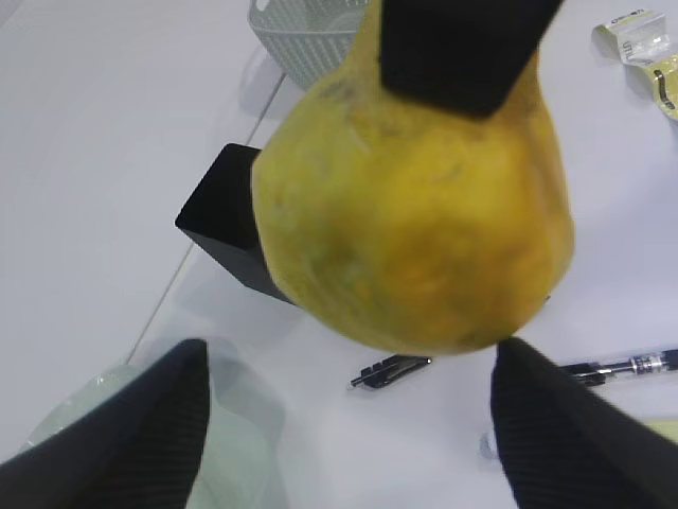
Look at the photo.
**Question:** From the viewpoint of this shot, is the pear @ (x=414, y=213) under 0.047 metres away? Format: JSON
**Answer:** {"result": false}

**Question:** nearer the camera? the surface at (x=251, y=363) or the surface at (x=68, y=177)
Format: JSON
**Answer:** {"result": "surface at (x=251, y=363)"}

**Question:** which one is more distant the surface at (x=321, y=222) or the surface at (x=243, y=455)
Format: JSON
**Answer:** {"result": "surface at (x=243, y=455)"}

**Question:** How far back from the lens is the surface at (x=647, y=146) in meters? Format: JSON
**Answer:** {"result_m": 0.386}

